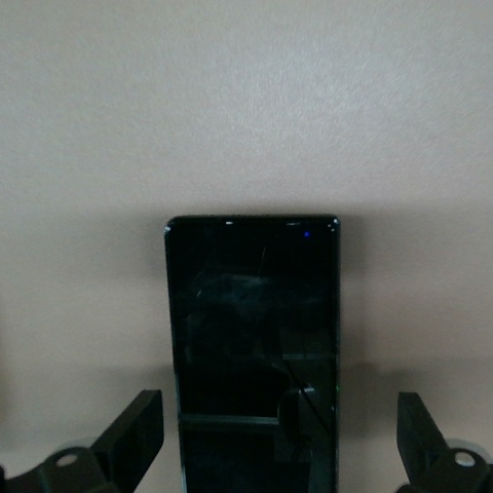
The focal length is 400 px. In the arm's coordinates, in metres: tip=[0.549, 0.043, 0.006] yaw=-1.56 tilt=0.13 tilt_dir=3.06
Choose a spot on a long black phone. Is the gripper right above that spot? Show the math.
Long black phone: pixel (254, 349)
Spot straight below the gripper: (281, 401)
Offset right in the picture ≈ -0.008 m
Offset up in the picture ≈ 0.027 m
Picture right, in the arm's axes = (cos(yaw), sin(yaw)) = (cos(-1.56), sin(-1.56)) = (0.011, -1.000)
Picture up, in the arm's axes = (-sin(yaw), cos(yaw)) = (1.000, 0.011)
Move = offset right × picture right + offset up × picture up = -0.008 × (0.011, -1.000) + 0.027 × (1.000, 0.011) = (0.027, 0.008) m
Target = tip + move = (0.549, 0.043) + (0.027, 0.008) = (0.576, 0.051) m
Distance to move = √(0.027² + 0.008²) = 0.028 m
Lined up (within 0.02 m)? 0.028 ≥ 0.02, so no
